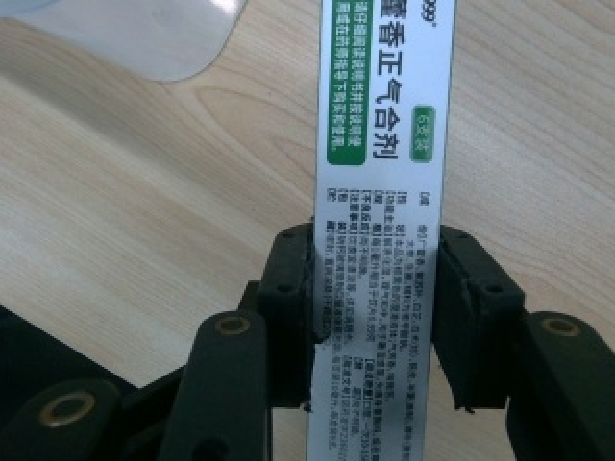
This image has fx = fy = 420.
The spot at pixel (181, 177) is more remote from the camera than the slim white-and-green cardboard medicine box at (387, 145) by 9.8 centimeters.
As far as I can tell, the spot at pixel (517, 54) is 16.8 centimeters from the camera.
From where the picture was taken, the spot at pixel (318, 321) is about 9.5 centimeters away.
The range from the camera to the spot at pixel (56, 200) is 19.4 centimeters.
